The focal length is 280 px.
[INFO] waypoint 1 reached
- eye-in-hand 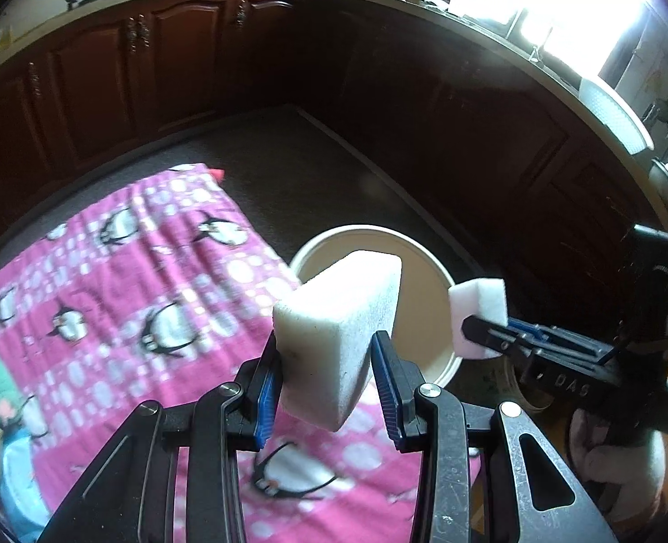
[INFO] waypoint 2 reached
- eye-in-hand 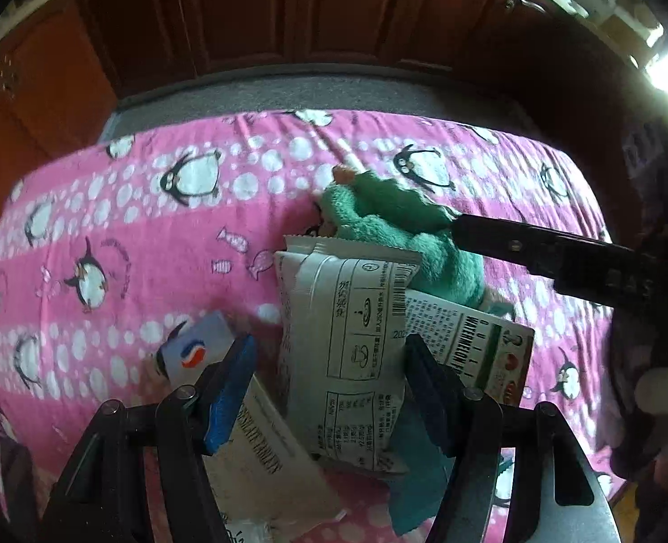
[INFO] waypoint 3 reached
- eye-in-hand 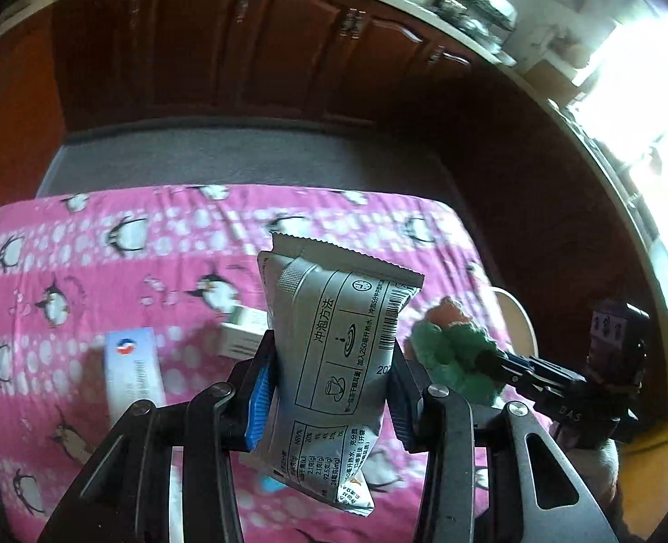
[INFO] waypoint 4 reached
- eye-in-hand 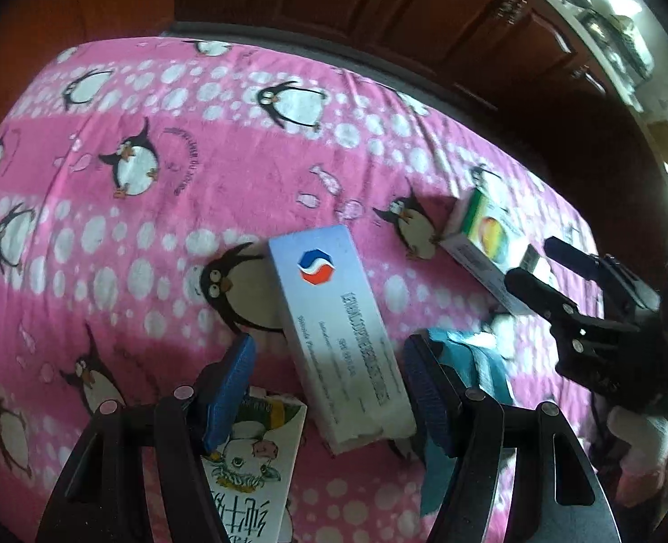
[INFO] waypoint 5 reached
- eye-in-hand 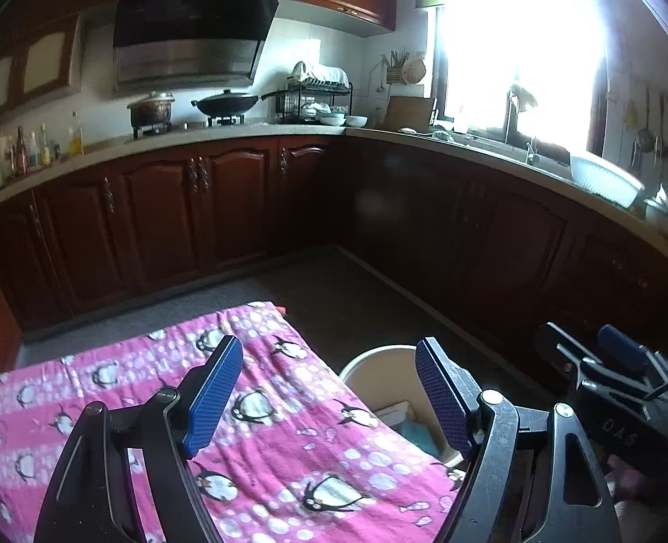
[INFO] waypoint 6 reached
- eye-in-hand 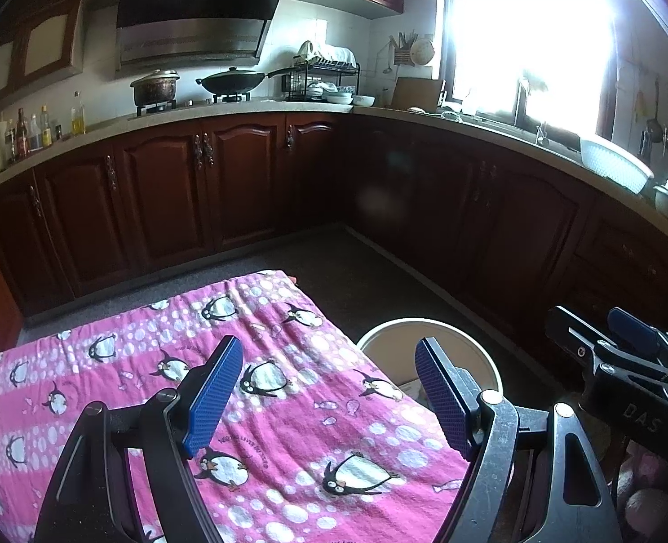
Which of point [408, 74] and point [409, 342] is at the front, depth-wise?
Point [409, 342]
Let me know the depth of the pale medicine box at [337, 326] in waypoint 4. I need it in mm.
Around 129 millimetres
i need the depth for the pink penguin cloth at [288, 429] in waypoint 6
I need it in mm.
Around 235 millimetres
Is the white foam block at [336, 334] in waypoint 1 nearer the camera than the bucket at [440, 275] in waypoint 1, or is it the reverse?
The white foam block
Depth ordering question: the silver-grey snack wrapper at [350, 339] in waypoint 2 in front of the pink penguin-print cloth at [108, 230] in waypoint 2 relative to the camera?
Yes
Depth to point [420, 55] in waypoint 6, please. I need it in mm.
Around 1331 millimetres
